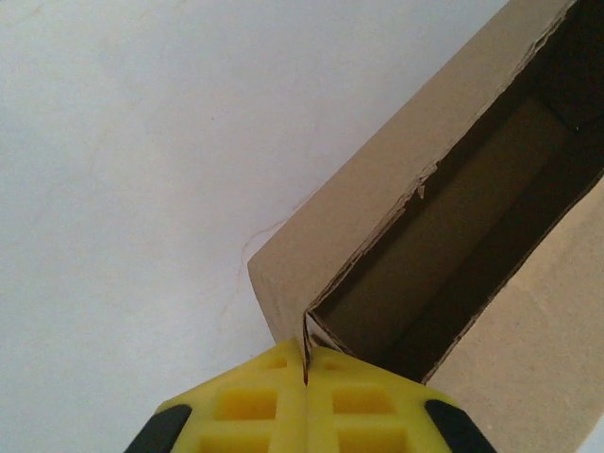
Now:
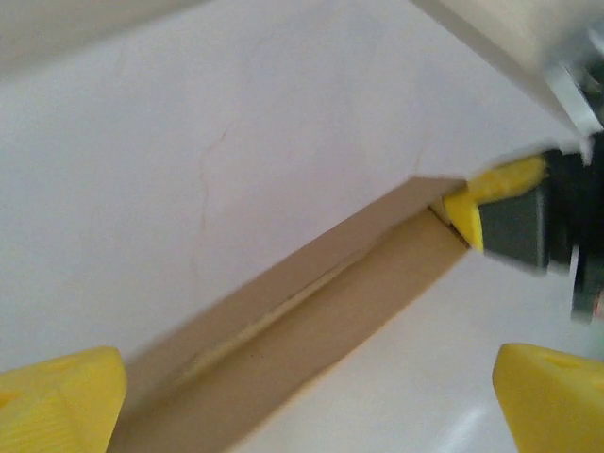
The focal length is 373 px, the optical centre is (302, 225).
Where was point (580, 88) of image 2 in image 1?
moved
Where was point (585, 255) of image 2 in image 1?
moved
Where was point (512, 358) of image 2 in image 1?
on the gripper
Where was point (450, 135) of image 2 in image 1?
out of view
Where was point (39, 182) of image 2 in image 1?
[243, 62]
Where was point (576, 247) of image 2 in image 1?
moved
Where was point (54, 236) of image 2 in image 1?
[264, 137]
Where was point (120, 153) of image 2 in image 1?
[343, 35]
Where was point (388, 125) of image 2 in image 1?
out of view
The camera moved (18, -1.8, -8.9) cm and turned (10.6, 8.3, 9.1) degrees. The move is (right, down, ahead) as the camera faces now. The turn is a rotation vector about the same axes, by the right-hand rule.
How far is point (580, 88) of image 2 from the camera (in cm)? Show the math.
Match in image 1: it moved, so can't triangulate
Depth by eye ~ 16.3 cm
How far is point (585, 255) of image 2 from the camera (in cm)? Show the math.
Match in image 1: it moved, so can't triangulate
Depth by eye ~ 18.8 cm
